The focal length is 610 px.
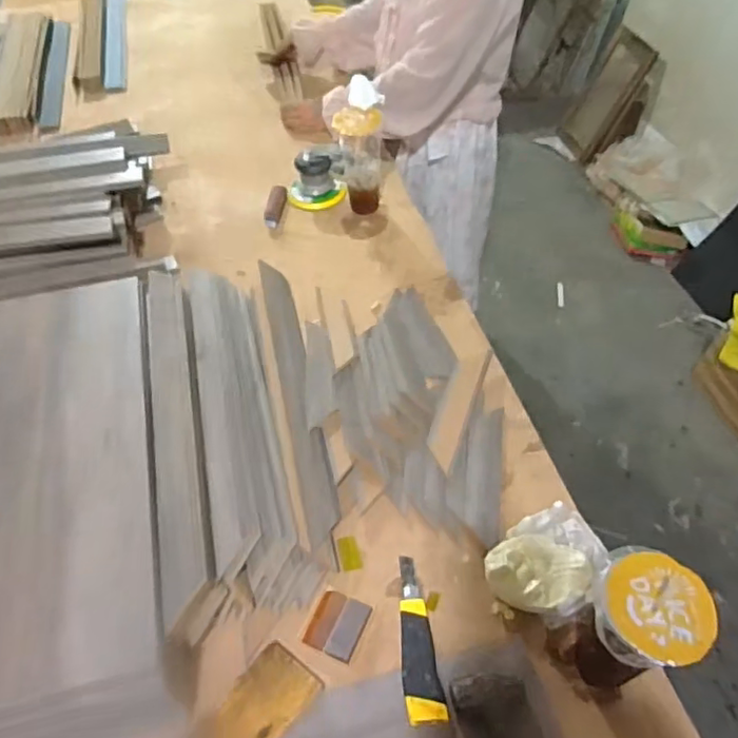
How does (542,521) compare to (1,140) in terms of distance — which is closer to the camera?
(542,521)

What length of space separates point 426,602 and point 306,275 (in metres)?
0.584

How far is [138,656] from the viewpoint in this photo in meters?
0.573

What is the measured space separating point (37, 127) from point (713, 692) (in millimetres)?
2009

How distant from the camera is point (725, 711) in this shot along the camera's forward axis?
140.0 cm

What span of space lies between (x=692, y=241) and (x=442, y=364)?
5.993 ft

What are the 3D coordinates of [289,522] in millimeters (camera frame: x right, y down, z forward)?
(-94, 181, 725)

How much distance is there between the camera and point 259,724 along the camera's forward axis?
599 millimetres

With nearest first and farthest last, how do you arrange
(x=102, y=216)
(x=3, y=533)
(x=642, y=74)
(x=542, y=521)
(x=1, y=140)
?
(x=3, y=533), (x=542, y=521), (x=102, y=216), (x=1, y=140), (x=642, y=74)

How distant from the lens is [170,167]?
4.138 feet

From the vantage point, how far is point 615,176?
2.554 metres

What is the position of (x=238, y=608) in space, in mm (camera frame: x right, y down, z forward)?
(-144, 265, 678)

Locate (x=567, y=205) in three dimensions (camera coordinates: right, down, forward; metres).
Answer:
(0.781, -0.645, 2.411)

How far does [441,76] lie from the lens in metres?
1.240

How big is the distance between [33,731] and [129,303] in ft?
1.674

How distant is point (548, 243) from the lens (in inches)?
96.50

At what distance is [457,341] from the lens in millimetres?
932

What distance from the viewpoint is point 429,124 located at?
4.414ft

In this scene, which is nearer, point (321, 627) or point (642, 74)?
point (321, 627)

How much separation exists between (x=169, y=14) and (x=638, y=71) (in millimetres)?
1795

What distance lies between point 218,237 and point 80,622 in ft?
2.440

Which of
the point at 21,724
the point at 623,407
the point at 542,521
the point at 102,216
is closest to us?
the point at 21,724

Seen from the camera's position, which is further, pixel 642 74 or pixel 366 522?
pixel 642 74
